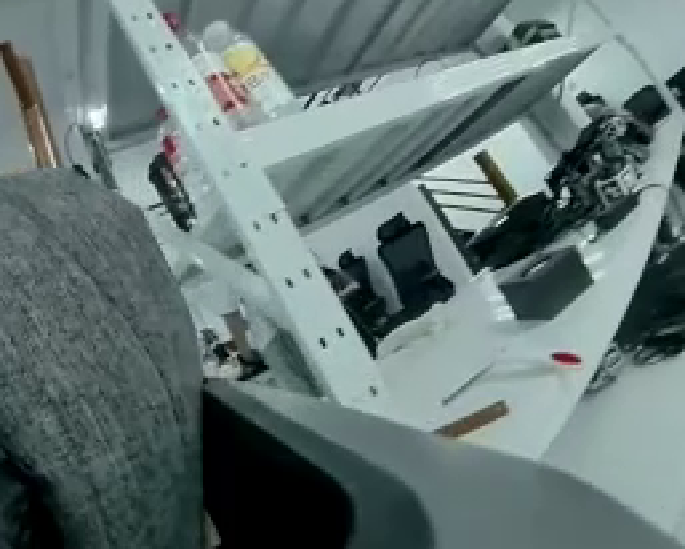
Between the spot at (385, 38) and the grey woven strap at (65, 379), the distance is 151.1 cm.
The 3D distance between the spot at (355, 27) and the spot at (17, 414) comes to 130.9 cm.
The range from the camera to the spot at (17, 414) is 5.9 cm.
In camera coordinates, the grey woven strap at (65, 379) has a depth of 6.7 cm.
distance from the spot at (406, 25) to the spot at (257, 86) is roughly 112.6 cm
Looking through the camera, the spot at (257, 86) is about 44.2 cm away.
